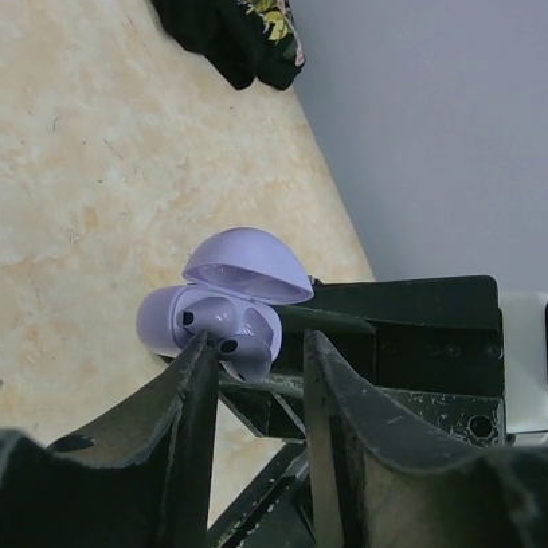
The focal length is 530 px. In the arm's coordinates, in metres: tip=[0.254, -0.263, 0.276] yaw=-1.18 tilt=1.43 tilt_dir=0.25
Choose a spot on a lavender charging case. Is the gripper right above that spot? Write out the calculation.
Lavender charging case: at (243, 267)
Spot straight below the gripper: (234, 353)
Gap right in the image ≈ -0.011 m
Gap up in the image ≈ 0.018 m
Image right, in the arm's axes = (cos(yaw), sin(yaw)) = (cos(-1.18), sin(-1.18)) = (0.381, -0.925)
Image up, in the arm's axes = (-sin(yaw), cos(yaw)) = (0.925, 0.381)
Move = gap right × image right + gap up × image up = -0.011 × (0.381, -0.925) + 0.018 × (0.925, 0.381) = (0.012, 0.017) m
Goal = tip + move = (0.254, -0.263) + (0.012, 0.017) = (0.266, -0.246) m
Length of the move = √(0.012² + 0.017²) = 0.021 m
Lined up (within 0.02 m)? 0.021 ≥ 0.02, so no
